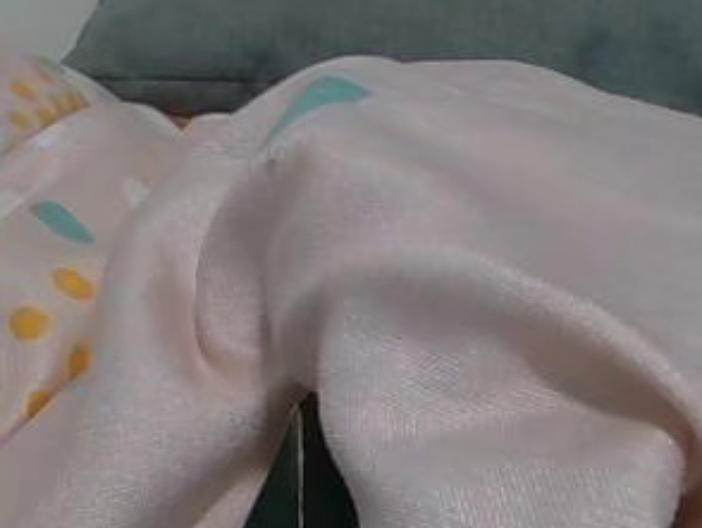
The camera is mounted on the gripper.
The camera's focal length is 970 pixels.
The camera's distance to pixel 483,440 comes out to 76 mm.
Out of pixel 547,10 and pixel 154,340, closest to the camera is pixel 154,340.
The depth of pixel 519,416 is 78 mm.
The vector from pixel 48,242 to pixel 154,340 has a length of 75 mm.
The 3D distance between pixel 547,10 and pixel 483,440 comes to 381 mm.
Pixel 440,307 and pixel 519,416 sit about 12 mm from each other.
The distance from the camera to pixel 335,106 is 114 mm.
